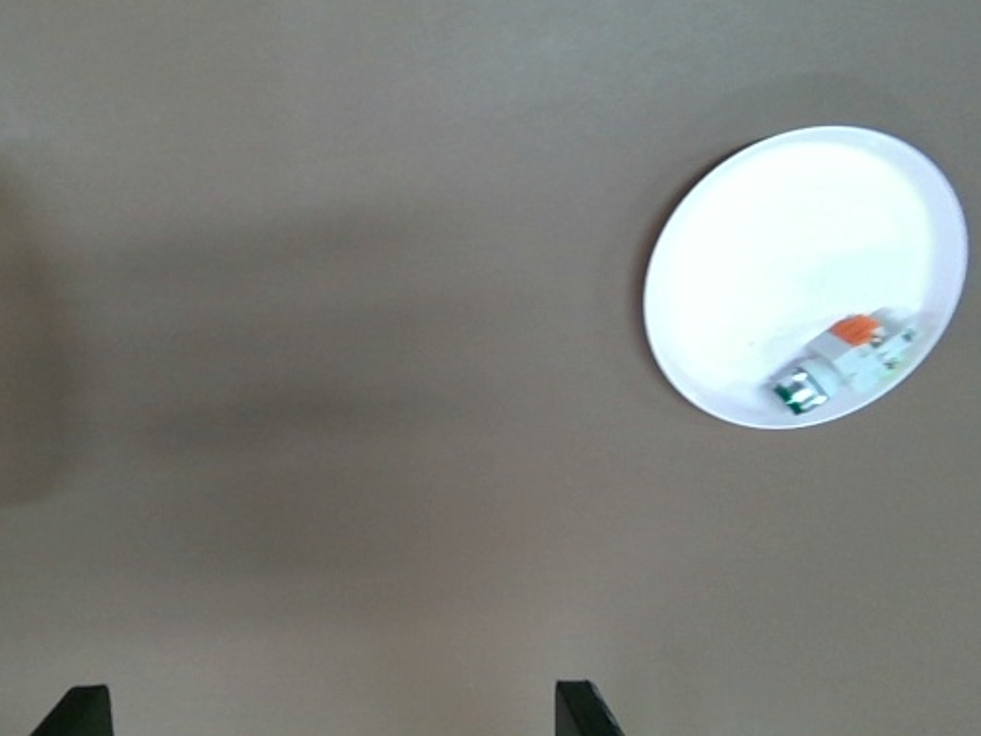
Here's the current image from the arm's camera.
In the pointing direction, the distance still to close between the jaws and the white plate seen at (820,226) is 12.0 inches.
The lateral correction needed for the white plate seen at (820,226) is to the right.
To point straight at the white plate seen at (820,226), the robot's hand shifts in its camera picture up.
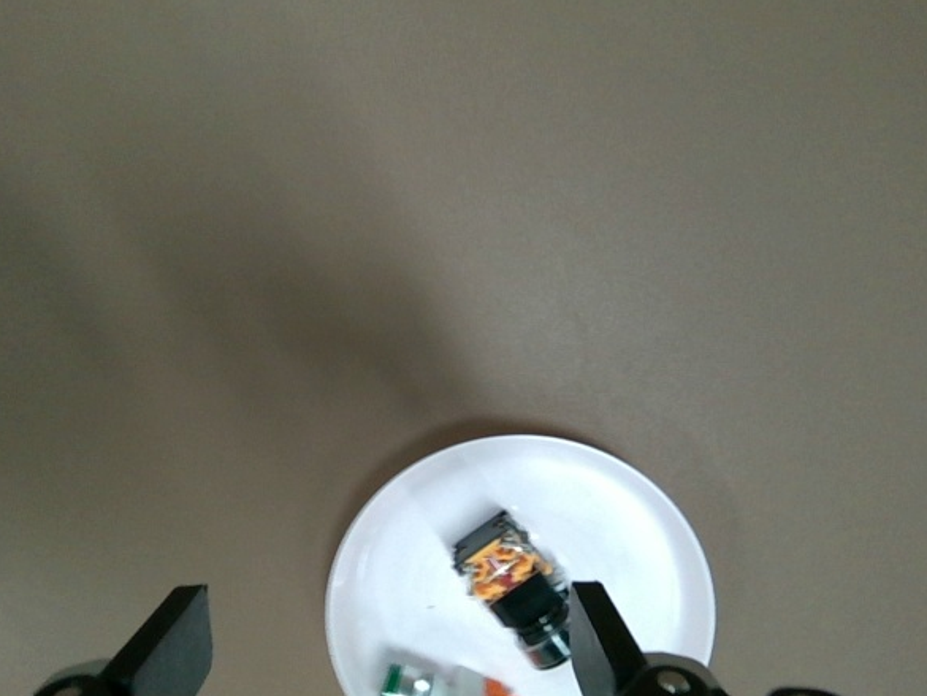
In the pointing direction, the distance still to close between the jaws and the white plate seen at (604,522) is 5.1 inches.
The lateral correction needed for the white plate is to the right.
